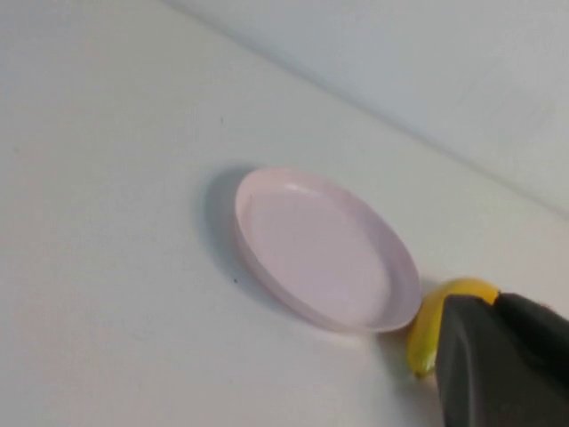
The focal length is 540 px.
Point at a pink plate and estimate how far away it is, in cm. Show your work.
Position in the image: (324, 250)
Edge pixels: (236, 190), (413, 317)
Apparent size = √((413 − 236)² + (317 − 190)²) = 218 px
Actual size ≈ 17.6 cm
Distance = focal length × actual size / apparent size = 540 × 17.6 / 218 = 43.6 cm
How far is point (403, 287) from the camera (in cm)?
47.0
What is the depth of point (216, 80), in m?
0.606
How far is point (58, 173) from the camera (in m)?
0.379
